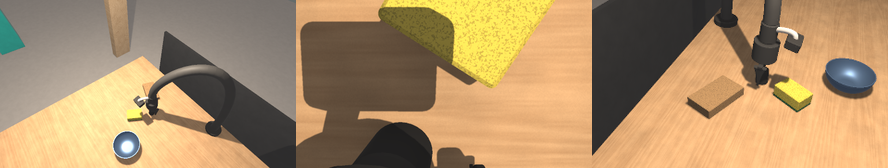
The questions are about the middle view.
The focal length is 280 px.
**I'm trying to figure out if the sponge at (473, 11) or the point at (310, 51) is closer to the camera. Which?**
The sponge at (473, 11).

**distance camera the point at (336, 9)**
15.0 cm.

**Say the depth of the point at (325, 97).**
16.0 cm.

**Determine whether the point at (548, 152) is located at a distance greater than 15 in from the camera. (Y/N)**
N.

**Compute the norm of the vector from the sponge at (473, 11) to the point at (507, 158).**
9.2 cm.

